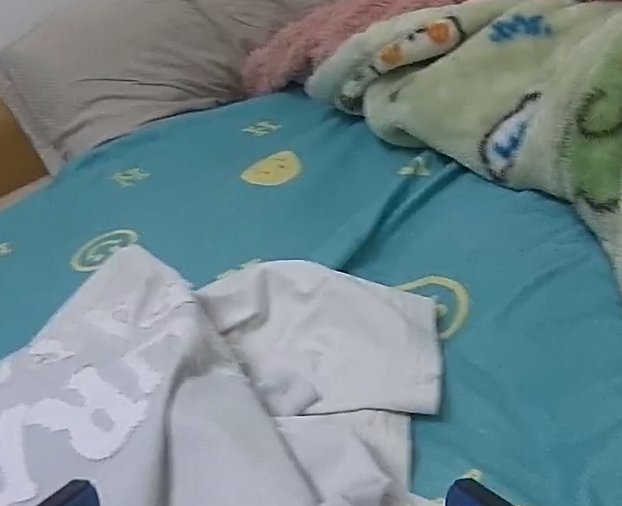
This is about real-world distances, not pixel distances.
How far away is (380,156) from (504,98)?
0.16 meters

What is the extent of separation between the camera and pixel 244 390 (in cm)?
31.9

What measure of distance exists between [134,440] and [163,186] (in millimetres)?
504

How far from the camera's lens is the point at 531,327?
392 mm

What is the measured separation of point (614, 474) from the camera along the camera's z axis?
0.28 metres

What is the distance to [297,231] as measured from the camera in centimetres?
56.6

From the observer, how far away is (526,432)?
327 millimetres

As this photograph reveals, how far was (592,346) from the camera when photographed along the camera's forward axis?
35.8 cm

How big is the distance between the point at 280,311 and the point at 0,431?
7.79 inches

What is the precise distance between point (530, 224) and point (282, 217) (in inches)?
8.99

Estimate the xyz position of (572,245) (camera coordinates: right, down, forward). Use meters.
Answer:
(0.190, -0.009, 0.442)

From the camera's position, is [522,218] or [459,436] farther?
[522,218]

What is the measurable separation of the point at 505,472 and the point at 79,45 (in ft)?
2.99

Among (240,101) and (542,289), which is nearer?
(542,289)

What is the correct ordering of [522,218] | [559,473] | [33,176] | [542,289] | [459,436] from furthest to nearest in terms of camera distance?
[33,176], [522,218], [542,289], [459,436], [559,473]

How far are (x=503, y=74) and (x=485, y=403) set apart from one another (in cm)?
33.9

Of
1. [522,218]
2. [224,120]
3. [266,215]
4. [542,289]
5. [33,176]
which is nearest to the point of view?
[542,289]

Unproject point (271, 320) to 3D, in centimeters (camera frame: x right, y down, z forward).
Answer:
(-2.6, 4.4, 42.1)

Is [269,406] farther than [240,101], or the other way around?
[240,101]

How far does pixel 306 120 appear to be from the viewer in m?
0.82

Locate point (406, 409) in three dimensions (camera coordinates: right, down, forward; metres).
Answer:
(0.053, 0.084, 0.339)

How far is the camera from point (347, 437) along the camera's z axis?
12.53 inches

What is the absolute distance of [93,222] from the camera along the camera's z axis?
2.365 feet
